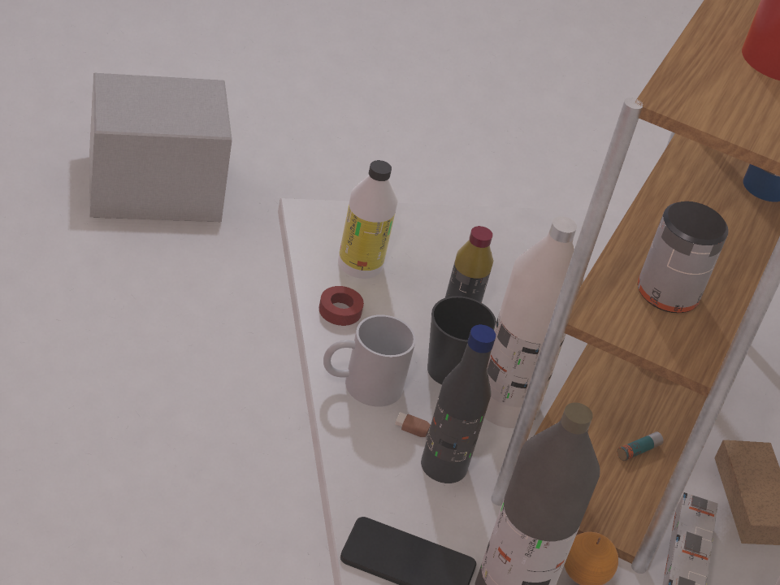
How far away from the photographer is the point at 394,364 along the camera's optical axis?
1.89m

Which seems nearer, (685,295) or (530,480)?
(530,480)

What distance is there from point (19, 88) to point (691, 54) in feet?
7.66

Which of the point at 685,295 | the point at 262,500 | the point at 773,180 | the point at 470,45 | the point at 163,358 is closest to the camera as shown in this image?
the point at 685,295

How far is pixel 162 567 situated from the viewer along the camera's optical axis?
2.59m

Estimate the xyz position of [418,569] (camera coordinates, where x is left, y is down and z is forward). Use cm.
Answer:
(-3.3, 32.3, 174.3)

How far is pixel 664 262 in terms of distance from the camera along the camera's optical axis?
1.66 meters

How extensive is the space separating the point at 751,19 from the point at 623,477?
60.7cm

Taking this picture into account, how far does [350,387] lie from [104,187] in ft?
4.63

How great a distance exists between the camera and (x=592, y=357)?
2060 mm

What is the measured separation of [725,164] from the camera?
1.94m

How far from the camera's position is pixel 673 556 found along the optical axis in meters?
1.79

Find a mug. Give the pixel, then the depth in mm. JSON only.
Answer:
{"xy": [373, 368], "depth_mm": 1894}

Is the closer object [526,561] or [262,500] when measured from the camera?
[526,561]

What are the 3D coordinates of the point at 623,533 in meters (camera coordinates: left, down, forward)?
(-0.286, 0.295, 1.832)

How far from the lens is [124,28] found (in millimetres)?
3811

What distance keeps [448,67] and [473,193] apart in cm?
53.0

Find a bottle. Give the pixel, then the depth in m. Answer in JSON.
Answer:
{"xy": [368, 223], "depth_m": 2.054}

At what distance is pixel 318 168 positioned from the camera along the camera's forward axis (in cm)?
351.5
